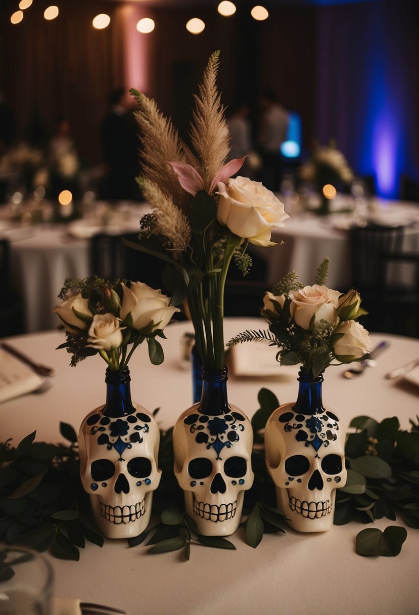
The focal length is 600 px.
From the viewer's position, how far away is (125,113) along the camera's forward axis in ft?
24.0

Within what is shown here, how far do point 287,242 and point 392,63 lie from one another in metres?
6.18

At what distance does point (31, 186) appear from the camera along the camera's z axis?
201 inches

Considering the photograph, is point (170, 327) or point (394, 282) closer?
point (170, 327)

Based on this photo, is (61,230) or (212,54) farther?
(61,230)

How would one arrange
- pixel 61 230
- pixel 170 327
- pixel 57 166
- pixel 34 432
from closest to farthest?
pixel 34 432
pixel 170 327
pixel 61 230
pixel 57 166

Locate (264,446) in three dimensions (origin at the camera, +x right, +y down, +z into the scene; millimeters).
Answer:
(97, 246, 1055)

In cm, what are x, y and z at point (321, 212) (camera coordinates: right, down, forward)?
(82, -69, 438)

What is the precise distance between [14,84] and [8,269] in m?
8.34

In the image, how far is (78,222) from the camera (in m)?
4.14

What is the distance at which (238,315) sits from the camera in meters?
2.28

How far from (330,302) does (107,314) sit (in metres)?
0.33

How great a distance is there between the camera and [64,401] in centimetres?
138

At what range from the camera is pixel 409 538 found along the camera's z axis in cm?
92

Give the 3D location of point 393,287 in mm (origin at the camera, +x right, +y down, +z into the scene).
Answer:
(1193, -129, 3879)

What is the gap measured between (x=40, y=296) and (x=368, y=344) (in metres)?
2.95

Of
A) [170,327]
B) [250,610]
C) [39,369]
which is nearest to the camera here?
[250,610]

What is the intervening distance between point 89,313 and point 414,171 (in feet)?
28.6

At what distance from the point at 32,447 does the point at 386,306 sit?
2.97 metres

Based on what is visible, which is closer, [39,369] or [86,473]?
[86,473]

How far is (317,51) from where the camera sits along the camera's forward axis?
10148 millimetres

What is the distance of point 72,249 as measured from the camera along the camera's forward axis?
11.4ft

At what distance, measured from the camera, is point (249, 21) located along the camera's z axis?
34.8 ft
